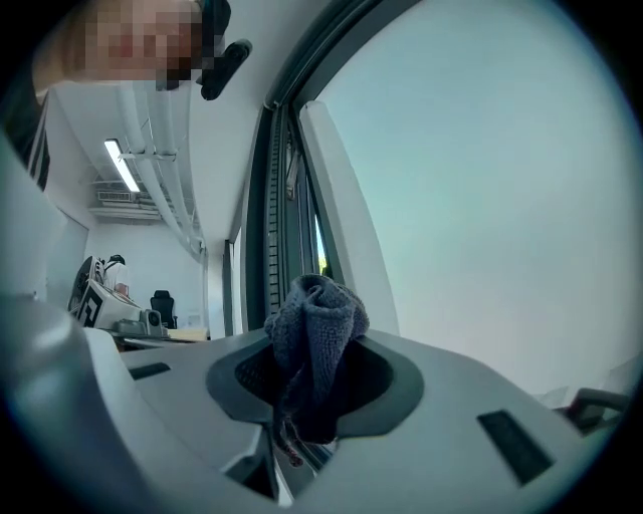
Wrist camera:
Determine whether point (267, 180) or point (333, 154) is closer to the camera. Answer: Point (267, 180)
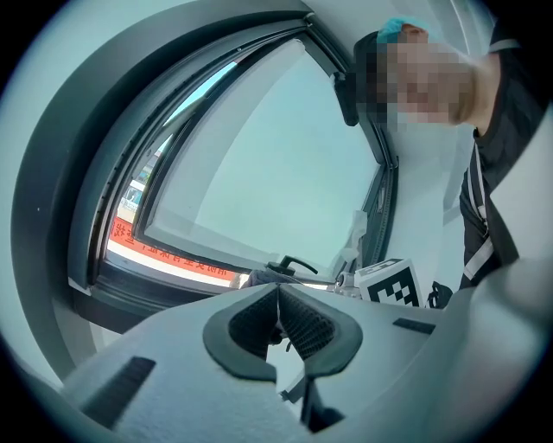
Determine whether point (338, 125) or point (252, 127) is closer to the camera. Answer: Point (252, 127)
